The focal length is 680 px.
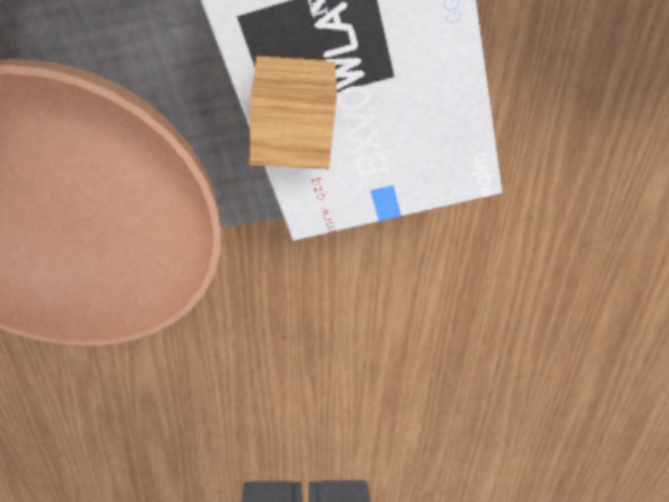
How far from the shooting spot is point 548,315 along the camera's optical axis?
0.361 metres

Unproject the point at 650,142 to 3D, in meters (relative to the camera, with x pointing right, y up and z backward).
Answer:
(0.134, 0.046, -0.299)

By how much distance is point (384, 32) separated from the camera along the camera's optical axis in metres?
0.198

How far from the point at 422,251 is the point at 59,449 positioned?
0.879ft

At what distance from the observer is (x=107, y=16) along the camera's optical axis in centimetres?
25.6

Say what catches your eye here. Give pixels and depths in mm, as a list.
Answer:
- box (386,88): 209 mm
- block (293,112): 187 mm
- bowl (51,205): 304 mm

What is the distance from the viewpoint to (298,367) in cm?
38.2

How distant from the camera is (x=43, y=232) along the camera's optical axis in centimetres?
31.3

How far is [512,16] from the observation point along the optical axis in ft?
0.863

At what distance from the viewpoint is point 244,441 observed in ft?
1.387

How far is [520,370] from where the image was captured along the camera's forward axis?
0.387 m

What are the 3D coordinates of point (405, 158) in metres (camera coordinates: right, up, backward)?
(0.023, 0.030, -0.224)

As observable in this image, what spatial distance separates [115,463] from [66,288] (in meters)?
0.168
